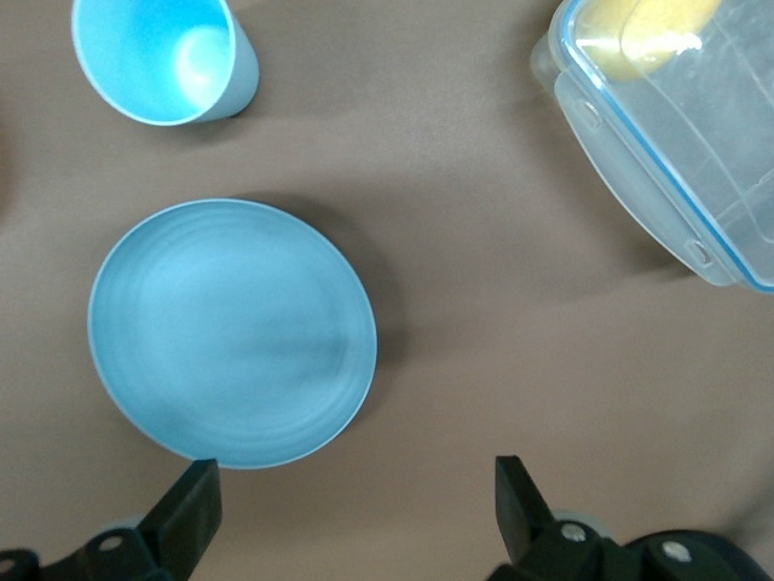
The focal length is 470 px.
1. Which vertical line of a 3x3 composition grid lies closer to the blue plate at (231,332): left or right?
Left.
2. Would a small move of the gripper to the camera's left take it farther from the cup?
No.
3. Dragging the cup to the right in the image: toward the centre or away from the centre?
Toward the centre.
